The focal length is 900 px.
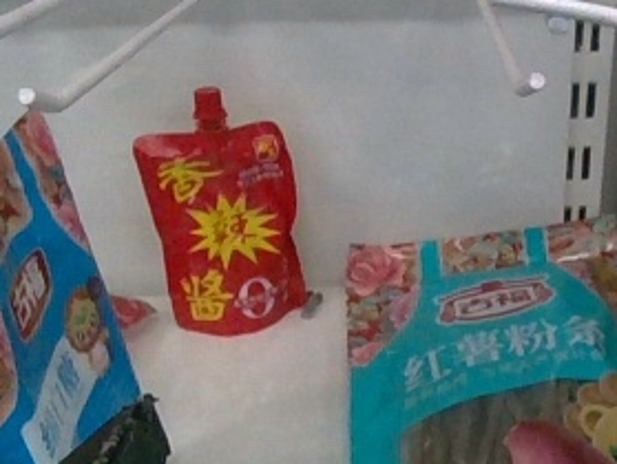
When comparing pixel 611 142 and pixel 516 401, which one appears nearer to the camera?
pixel 516 401

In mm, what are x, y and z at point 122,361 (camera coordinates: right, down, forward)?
(-92, 66, 469)

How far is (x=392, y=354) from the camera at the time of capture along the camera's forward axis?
57.3 cm

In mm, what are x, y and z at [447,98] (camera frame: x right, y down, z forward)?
(98, -94, 618)

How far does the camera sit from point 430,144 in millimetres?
636

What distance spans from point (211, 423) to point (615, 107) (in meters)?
0.372

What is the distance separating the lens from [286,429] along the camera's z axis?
55.4 centimetres

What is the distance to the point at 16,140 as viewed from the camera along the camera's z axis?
40.7 centimetres

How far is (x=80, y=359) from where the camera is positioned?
0.430 m

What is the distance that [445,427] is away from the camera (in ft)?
1.597

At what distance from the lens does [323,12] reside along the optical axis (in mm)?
591

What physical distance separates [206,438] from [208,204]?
0.505 feet

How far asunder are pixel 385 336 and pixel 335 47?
0.197 metres

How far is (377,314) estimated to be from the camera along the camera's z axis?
0.624 m

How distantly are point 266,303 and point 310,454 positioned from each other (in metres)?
0.142

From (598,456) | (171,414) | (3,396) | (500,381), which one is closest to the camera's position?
(3,396)

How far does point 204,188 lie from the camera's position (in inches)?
23.76

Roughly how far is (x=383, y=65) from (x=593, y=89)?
151 millimetres

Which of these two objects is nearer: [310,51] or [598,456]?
[598,456]

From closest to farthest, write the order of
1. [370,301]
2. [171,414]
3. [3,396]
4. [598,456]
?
[3,396] < [598,456] < [171,414] < [370,301]

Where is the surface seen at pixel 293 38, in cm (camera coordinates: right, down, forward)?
(-0.9, -12.9, 60.1)

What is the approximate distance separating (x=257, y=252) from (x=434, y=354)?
15.1cm

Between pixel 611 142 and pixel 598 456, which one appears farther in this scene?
pixel 611 142
